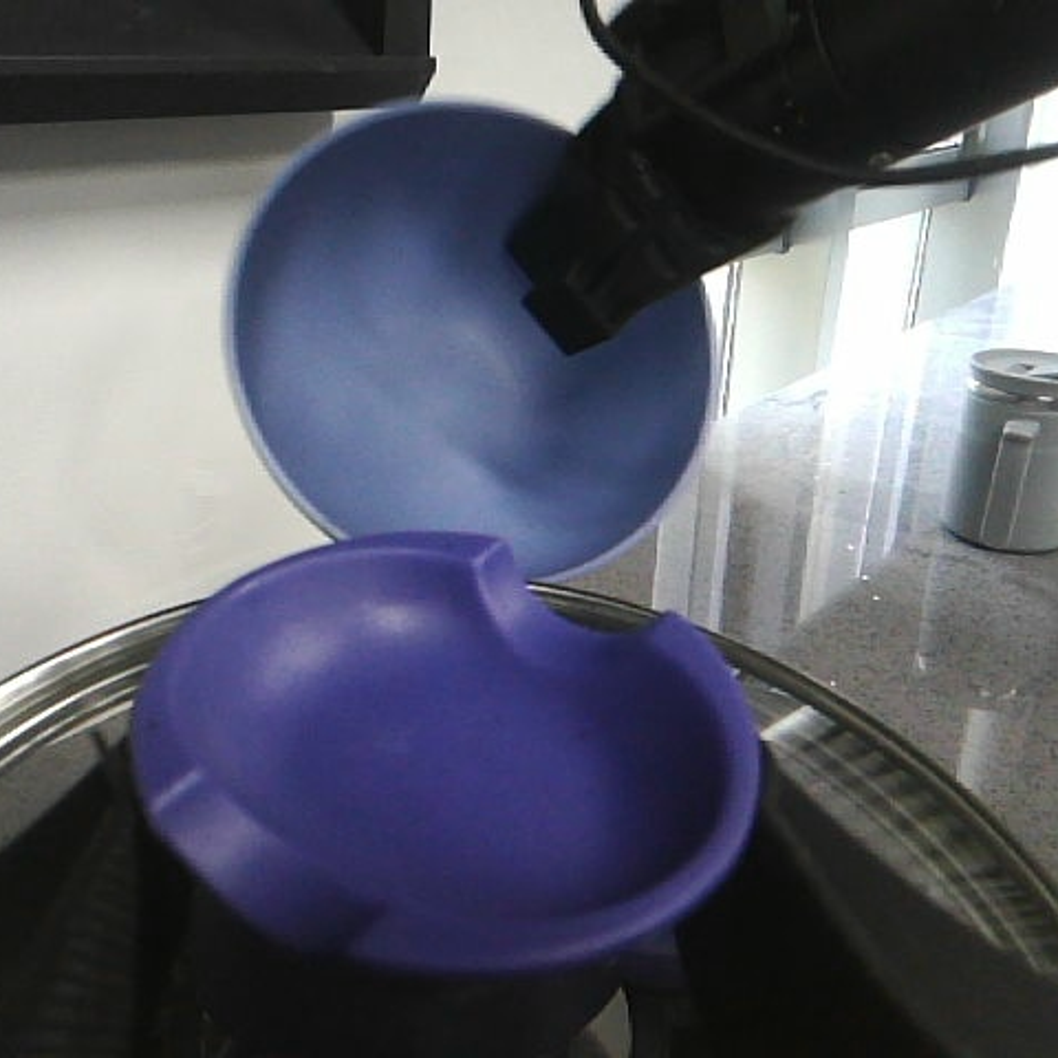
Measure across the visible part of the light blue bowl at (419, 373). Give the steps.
Physical size ≈ 14.5 cm
Opposite edges: (229, 281), (710, 384)
Size in the image = √((710 − 229)² + (384 − 281)²) = 492 px
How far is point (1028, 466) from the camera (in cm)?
71.0
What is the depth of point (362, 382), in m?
0.349
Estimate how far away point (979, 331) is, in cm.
126.0
